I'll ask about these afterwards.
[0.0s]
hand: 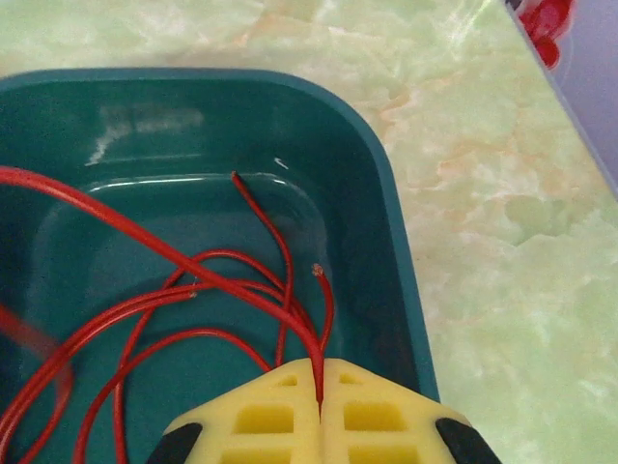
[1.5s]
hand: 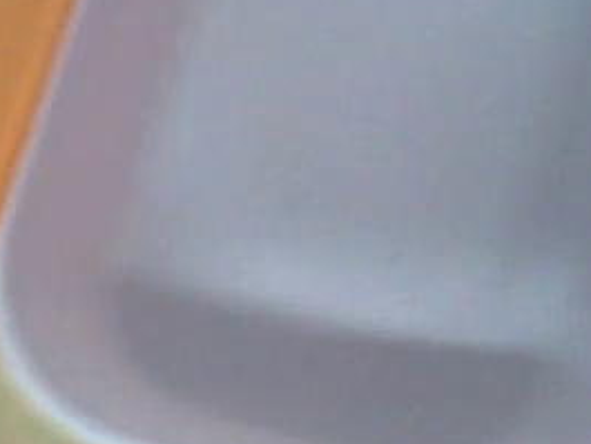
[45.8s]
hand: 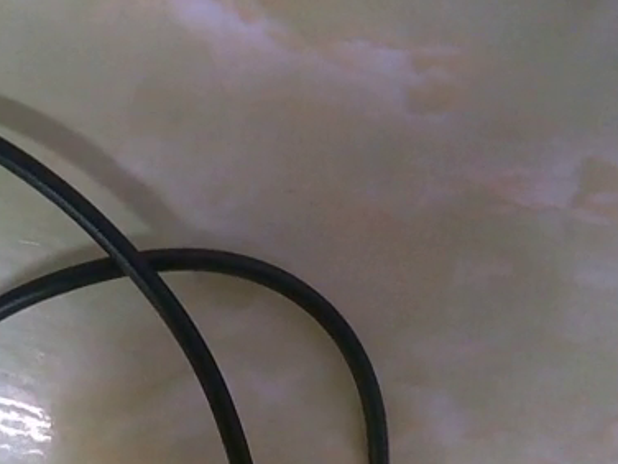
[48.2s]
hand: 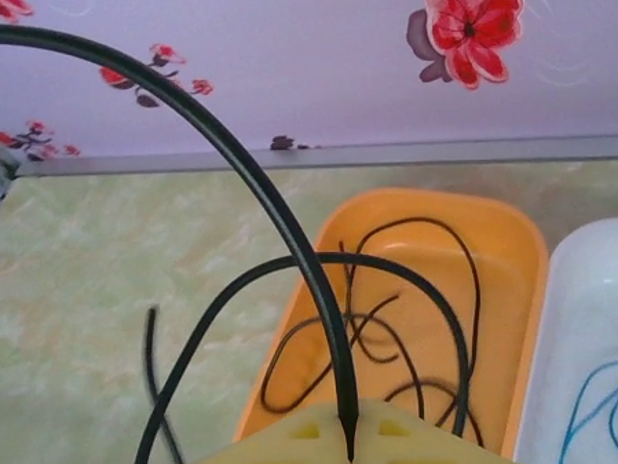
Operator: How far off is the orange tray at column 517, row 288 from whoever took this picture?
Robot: ~0.388m
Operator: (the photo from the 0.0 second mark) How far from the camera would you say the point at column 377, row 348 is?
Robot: ~0.140m
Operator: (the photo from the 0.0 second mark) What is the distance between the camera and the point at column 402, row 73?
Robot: ~0.238m
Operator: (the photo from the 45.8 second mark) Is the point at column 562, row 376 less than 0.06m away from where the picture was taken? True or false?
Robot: False
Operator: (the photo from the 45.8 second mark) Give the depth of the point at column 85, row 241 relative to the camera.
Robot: ~0.089m
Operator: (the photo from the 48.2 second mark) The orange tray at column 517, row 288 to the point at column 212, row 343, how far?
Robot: ~0.252m
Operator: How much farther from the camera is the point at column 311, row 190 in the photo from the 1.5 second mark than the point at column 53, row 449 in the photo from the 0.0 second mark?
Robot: 0.131m
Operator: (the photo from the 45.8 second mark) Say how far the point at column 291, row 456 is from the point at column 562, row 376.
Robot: ~0.045m
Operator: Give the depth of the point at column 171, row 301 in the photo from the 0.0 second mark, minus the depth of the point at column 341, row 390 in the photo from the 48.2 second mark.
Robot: 0.080m
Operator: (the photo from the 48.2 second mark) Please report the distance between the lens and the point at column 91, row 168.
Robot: ~0.655m
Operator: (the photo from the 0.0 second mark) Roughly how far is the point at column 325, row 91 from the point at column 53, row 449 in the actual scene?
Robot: ~0.175m
